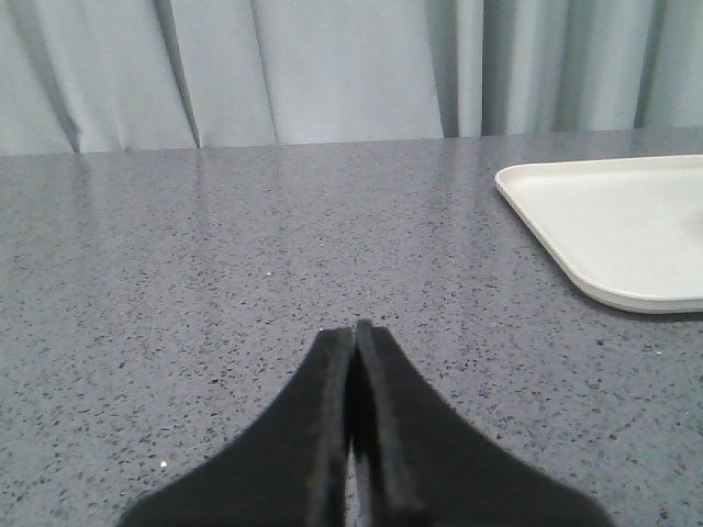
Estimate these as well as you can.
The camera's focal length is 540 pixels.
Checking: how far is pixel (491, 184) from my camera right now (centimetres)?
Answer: 45.2
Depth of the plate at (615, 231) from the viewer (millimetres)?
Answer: 355
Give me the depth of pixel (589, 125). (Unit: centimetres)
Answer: 60.8
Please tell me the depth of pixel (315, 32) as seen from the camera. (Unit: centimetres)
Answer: 54.7
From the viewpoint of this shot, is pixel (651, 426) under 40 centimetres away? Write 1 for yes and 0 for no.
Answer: 1
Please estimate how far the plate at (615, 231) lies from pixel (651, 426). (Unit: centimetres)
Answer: 18.1
